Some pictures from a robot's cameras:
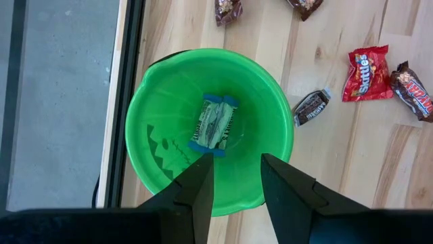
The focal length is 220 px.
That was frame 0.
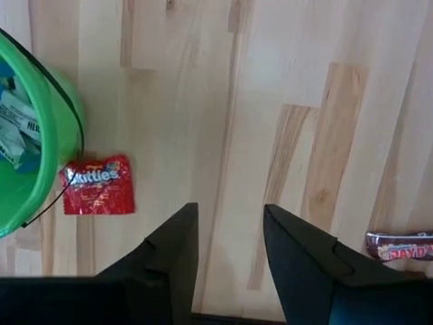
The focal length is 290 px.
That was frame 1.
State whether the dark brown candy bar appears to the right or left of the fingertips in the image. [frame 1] Right
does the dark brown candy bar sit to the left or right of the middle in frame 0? Right
